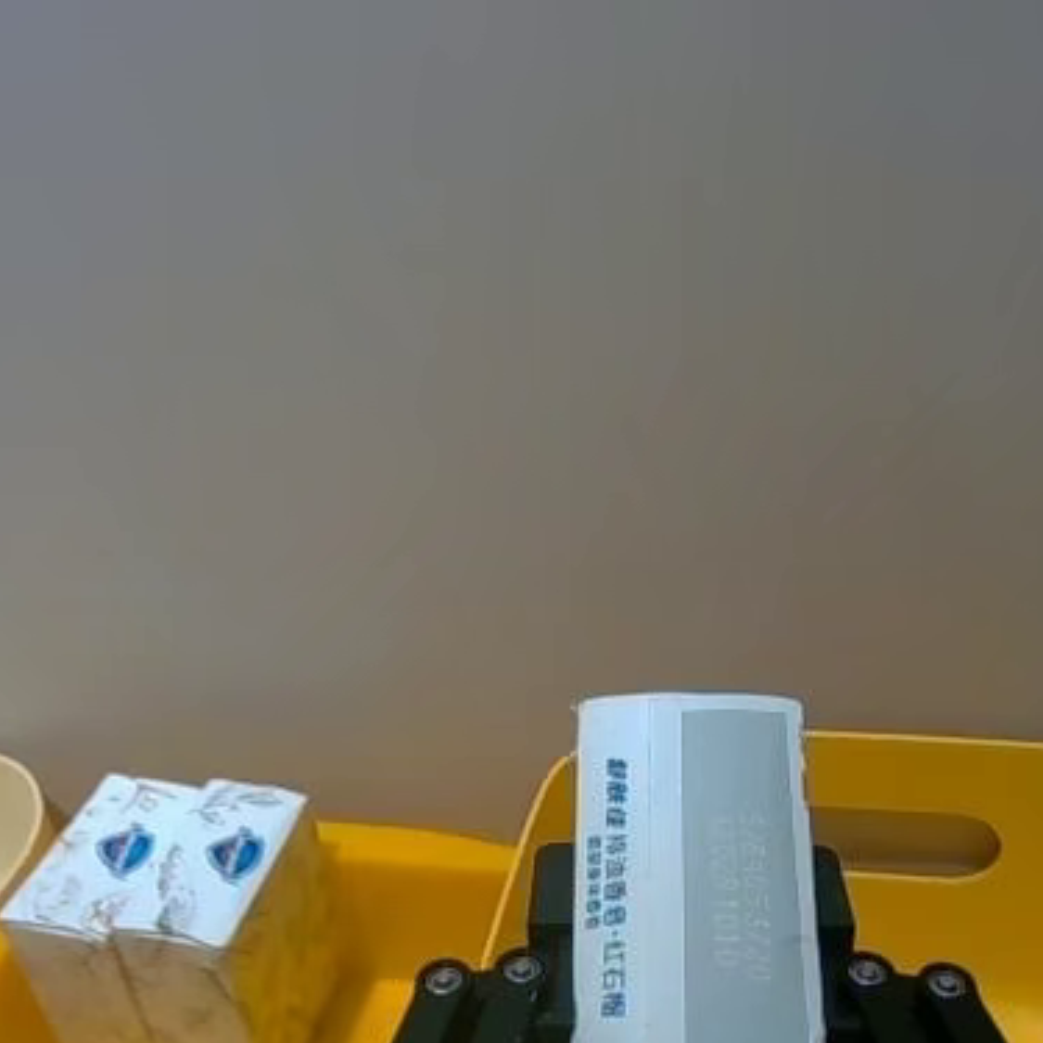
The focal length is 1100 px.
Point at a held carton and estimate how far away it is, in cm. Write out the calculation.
Position in the image: (691, 896)
Edge pixels: (575, 900), (814, 906)
Size in the image = √((814 − 575)² + (906 − 900)²) = 239 px
Real size ≈ 3.2 cm
Distance = focal length × real size ÷ size in the image = 1100 × 3.2 ÷ 239 = 14.7 cm
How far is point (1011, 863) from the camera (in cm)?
34.7
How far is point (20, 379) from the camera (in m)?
0.306
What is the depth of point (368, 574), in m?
0.330
